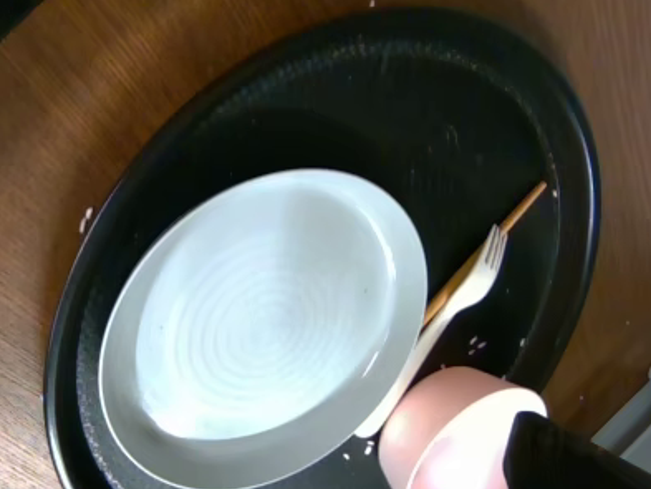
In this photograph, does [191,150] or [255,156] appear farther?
[255,156]

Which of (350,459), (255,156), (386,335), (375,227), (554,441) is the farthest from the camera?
(350,459)

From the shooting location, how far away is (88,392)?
0.23 meters

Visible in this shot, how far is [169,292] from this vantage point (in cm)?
25.0

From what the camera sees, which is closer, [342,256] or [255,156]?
[255,156]

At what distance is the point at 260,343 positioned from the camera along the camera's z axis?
291mm

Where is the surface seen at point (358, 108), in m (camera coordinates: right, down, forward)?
(0.015, -0.067, 0.271)

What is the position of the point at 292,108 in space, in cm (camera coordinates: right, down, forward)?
(-1.6, -6.3, 25.1)

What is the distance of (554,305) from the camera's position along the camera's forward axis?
1.357ft

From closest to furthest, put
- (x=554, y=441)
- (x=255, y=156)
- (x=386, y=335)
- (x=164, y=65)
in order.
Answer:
(x=554, y=441)
(x=164, y=65)
(x=255, y=156)
(x=386, y=335)

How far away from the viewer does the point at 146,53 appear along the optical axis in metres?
0.21

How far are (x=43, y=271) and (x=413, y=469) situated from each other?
0.801 feet

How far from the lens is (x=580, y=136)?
34.5 centimetres

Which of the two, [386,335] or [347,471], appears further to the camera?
[347,471]

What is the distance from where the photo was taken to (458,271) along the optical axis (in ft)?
1.16

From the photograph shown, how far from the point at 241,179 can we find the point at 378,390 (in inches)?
6.28

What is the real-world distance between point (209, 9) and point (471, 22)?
0.13 metres

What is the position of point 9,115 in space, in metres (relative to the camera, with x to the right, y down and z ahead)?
(-0.121, -0.050, 0.192)

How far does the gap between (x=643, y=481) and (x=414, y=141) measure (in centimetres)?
24.0

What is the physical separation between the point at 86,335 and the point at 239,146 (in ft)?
0.35

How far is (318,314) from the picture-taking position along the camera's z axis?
1.001 feet

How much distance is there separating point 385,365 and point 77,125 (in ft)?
0.72

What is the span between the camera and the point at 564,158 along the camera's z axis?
0.36 metres
